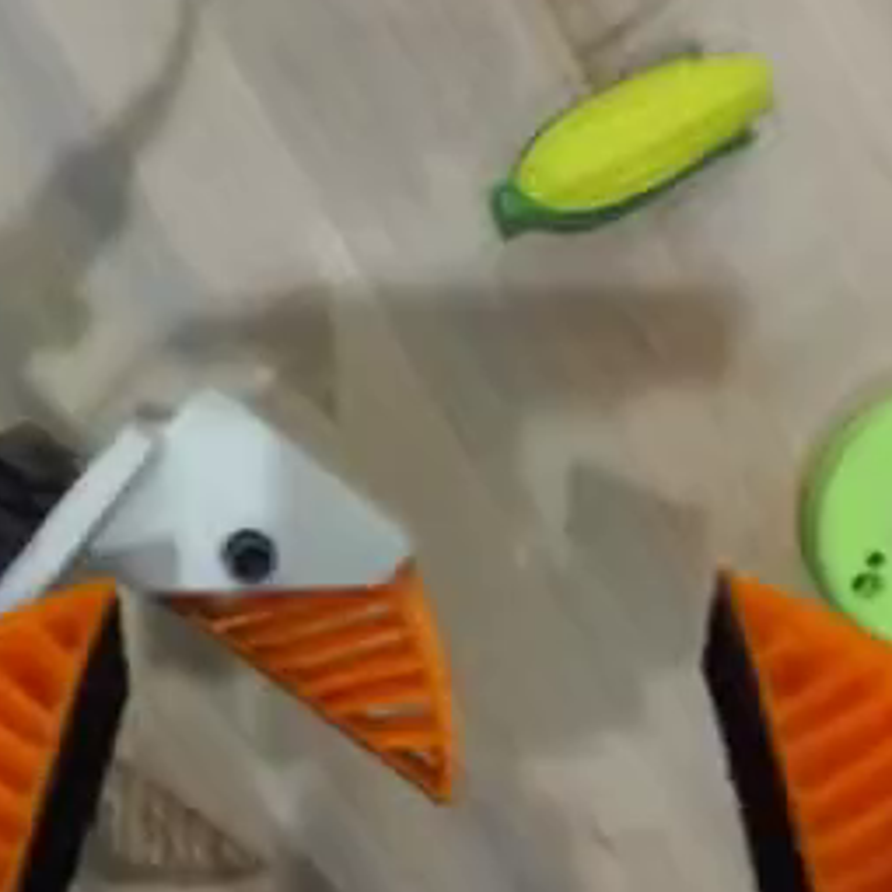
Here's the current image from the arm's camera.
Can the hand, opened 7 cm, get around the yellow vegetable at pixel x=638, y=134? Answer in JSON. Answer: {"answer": true}
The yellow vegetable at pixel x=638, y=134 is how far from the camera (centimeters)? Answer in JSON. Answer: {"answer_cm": 37.8}
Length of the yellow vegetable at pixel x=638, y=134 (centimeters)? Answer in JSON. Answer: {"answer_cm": 9.4}
